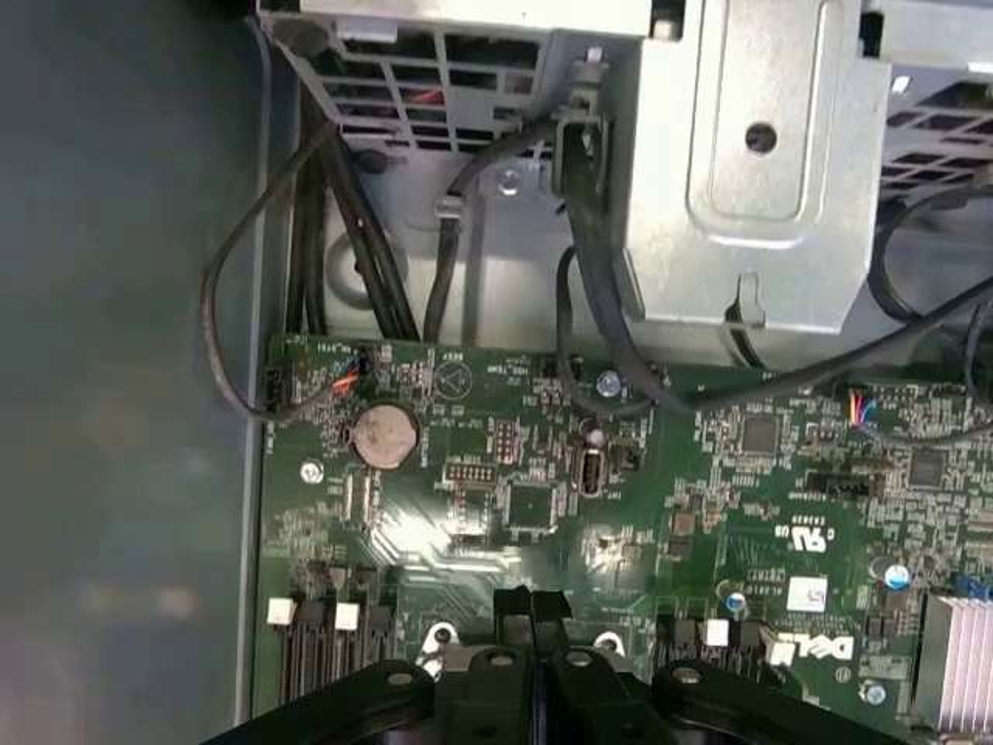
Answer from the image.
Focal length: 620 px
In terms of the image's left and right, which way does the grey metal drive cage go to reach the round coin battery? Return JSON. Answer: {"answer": "left"}
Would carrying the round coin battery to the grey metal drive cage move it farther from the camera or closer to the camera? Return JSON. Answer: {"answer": "closer"}
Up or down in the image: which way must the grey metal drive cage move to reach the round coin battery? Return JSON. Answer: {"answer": "down"}
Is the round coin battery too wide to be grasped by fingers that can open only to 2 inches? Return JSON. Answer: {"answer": false}
